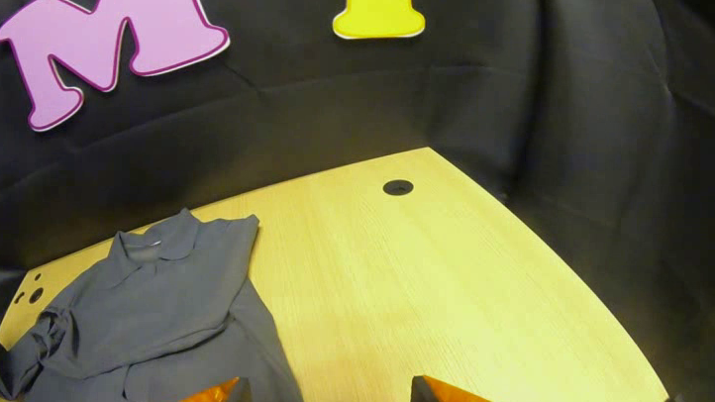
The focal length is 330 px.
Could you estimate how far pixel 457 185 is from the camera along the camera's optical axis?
1.825 ft

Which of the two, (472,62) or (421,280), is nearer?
(421,280)

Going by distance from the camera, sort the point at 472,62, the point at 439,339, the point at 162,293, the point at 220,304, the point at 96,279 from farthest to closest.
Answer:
the point at 472,62, the point at 96,279, the point at 162,293, the point at 220,304, the point at 439,339

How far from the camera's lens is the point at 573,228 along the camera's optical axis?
2.073 feet

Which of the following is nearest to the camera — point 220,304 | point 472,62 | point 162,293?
point 220,304

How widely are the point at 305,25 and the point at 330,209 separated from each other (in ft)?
1.154

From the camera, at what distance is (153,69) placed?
37.2 cm

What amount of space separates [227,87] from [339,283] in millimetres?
379

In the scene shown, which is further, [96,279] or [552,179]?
[552,179]

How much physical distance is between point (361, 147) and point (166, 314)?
494 mm

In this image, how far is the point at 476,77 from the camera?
0.614 meters

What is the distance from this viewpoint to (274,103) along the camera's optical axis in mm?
507

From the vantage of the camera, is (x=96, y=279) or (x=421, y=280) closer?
(x=421, y=280)

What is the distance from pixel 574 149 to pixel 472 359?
58.7cm

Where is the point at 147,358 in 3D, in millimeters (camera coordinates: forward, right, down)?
(272, -247, 203)

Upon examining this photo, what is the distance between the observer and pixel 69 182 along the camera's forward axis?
0.415 m

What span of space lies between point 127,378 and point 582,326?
0.533 meters

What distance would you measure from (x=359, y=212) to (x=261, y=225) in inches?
6.51

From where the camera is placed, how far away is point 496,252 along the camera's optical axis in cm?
38.6

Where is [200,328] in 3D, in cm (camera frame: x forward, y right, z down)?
(30.0, -17.6, 15.8)

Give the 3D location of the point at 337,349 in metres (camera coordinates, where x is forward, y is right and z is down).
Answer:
(0.291, -0.018, 0.169)

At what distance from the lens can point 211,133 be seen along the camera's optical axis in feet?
1.628

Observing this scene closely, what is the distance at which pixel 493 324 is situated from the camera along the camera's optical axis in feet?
0.951
